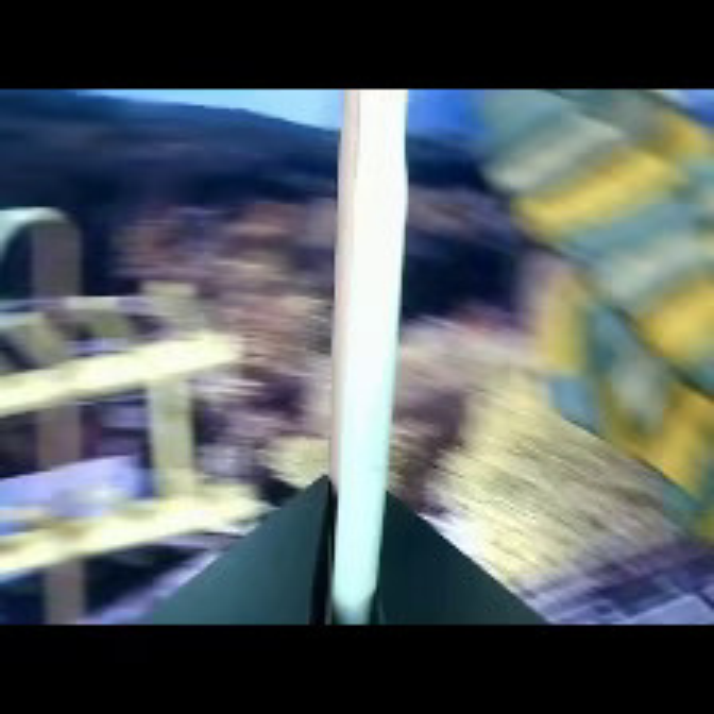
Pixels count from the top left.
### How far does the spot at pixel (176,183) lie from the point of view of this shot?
50.1 centimeters

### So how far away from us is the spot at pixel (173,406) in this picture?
46.1 centimeters

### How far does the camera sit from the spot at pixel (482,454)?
44.9 centimeters

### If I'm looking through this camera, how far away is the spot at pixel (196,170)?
50.3 centimeters

